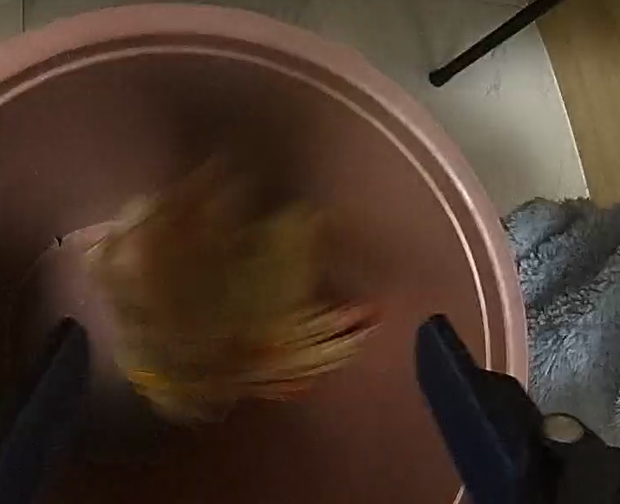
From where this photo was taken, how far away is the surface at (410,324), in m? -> 0.267 m or so.
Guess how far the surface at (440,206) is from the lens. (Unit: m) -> Depth: 0.218 m.
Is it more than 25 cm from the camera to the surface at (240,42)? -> no
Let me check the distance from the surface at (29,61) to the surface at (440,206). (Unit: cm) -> That's roughly 16.6 cm.
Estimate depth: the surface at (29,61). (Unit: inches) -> Depth: 5.5 in.
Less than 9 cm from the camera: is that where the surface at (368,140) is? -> no
